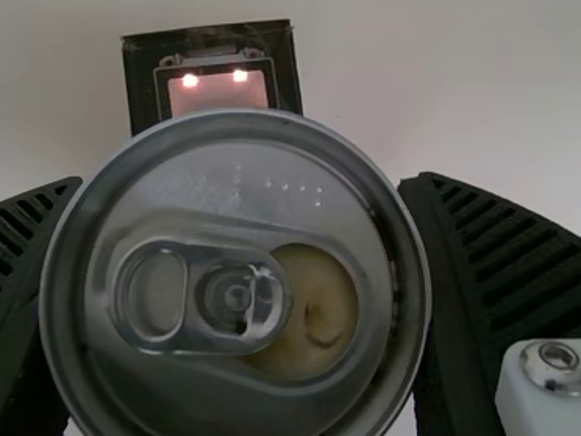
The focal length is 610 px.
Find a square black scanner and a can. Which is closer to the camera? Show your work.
Square black scanner: at (214, 53), depth ~ 25.2 cm
Can: at (210, 414), depth ~ 8.8 cm
Comparison: 8.8 < 25.2
Closer to the camera: can
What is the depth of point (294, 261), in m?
0.093
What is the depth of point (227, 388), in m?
0.089
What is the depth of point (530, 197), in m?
0.261
